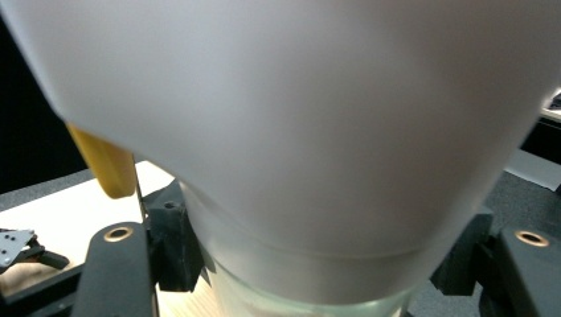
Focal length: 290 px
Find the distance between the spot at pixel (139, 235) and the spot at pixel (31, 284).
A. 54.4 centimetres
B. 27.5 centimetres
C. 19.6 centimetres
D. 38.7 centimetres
A
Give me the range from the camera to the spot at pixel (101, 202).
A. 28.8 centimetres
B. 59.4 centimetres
B
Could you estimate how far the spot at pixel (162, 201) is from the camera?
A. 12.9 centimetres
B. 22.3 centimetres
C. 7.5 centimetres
C
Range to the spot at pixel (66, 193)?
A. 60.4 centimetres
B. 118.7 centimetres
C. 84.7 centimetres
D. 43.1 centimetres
A
